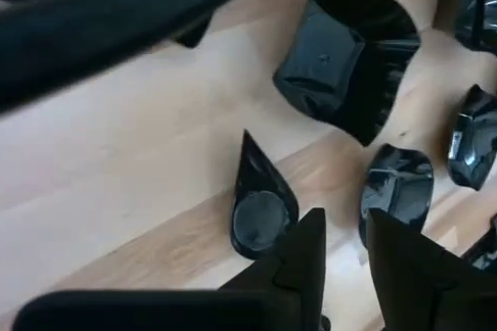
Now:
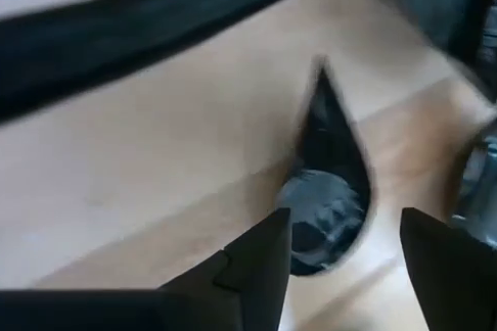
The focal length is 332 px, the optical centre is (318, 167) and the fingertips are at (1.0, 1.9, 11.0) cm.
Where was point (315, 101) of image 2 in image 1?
[248, 152]
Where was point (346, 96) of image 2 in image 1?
[270, 147]
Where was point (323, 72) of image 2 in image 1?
[248, 138]
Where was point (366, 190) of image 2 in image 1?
[290, 201]
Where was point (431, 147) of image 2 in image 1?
[341, 169]
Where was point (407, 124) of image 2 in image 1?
[321, 155]
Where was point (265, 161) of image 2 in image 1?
[221, 188]
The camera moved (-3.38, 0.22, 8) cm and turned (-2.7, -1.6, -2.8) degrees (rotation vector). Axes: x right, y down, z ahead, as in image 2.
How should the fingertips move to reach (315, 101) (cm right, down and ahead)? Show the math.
Same point in image 1: (248, 152)
Lens distortion: small
Without the rotation = (248, 152) rotated by (2.7, 1.6, 2.8) degrees = (259, 133)
Shift in x = 259 - 315 = -56 px
Pixels from centre = 259 - 318 = -59 px
Depth = (focal length × move right - pixels from centre × move ahead) / shift = (332 × (-3.38) - (-59) × 8) / (-56) = (-1122.16 - (-472)) / (-56) = -650.16 / (-56) = 11.6 cm
Right of the camera = (x - centre x) × depth / focal length = (315 - 318) × 11.6 / 332 = -0.1 cm
Down from the camera = (y - centre y) × depth / focal length = (101 - 167) × 11.6 / 332 = -2.3 cm
Offset = (right, down, depth) - fingertips = (-0.1, -2.3, 11.6) - (1.0, 1.9, 11.0) = (-1.1, -4.2, 0.6) cm
Between the fingers? no
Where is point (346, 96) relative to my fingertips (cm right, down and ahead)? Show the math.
Same point in image 1: (270, 147)
Lens distortion: small
Without the rotation = (270, 147) rotated by (2.7, 1.6, 2.8) degrees = (281, 129)
Shift in x = 281 - 346 = -65 px
Pixels from centre = 281 - 318 = -37 px
Depth = (focal length × move right - pixels from centre × move ahead) / shift = (332 × (-3.38) - (-37) × 8) / (-65) = (-1122.16 - (-296)) / (-65) = -826.16 / (-65) = 12.7 cm
Right of the camera = (x - centre x) × depth / focal length = (346 - 318) × 12.7 / 332 = 1.1 cm
Down from the camera = (y - centre y) × depth / focal length = (96 - 167) × 12.7 / 332 = -2.7 cm
Offset = (right, down, depth) - fingertips = (1.1, -2.7, 12.7) - (1.0, 1.9, 11.0) = (0.1, -4.6, 1.7) cm
Between the fingers? no
